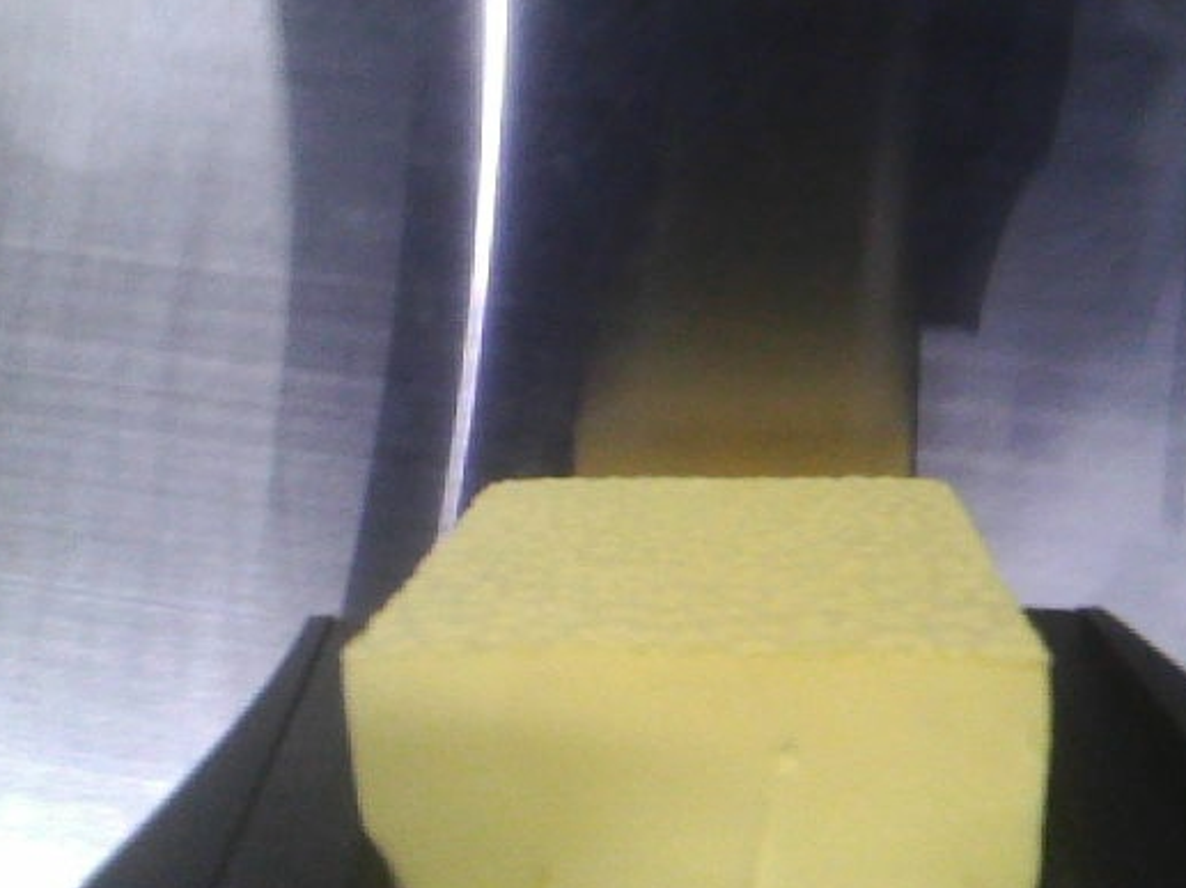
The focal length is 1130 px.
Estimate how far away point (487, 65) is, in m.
0.173
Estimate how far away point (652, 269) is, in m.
0.176
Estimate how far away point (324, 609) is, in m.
0.185
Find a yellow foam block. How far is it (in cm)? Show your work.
Location: (684, 723)
Edges: (352, 725), (1047, 725)
Size in the image = 1047 − 352 = 695 px
Real size ≈ 4.6 cm
Depth = focal length × real size / size in the image = 1130 × 4.6 / 695 = 7.5 cm
